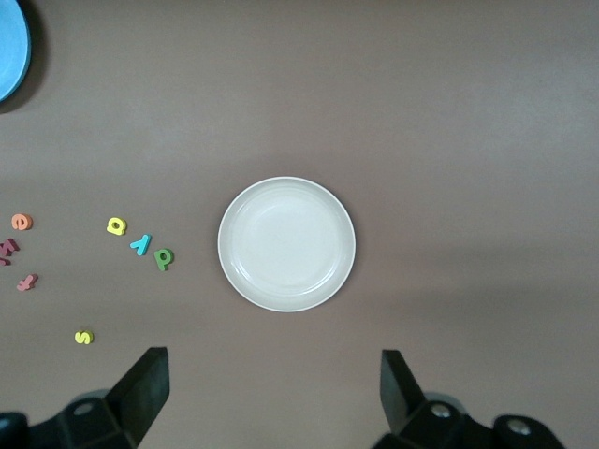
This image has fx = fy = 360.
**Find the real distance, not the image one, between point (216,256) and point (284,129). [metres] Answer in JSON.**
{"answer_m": 0.217}

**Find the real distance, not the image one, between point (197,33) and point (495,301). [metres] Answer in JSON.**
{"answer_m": 0.588}

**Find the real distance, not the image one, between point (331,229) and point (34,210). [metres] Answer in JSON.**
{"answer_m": 0.464}

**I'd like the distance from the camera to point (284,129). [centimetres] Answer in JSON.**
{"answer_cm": 52.4}

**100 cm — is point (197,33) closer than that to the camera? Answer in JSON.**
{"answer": true}

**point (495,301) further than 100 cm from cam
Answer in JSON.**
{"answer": false}

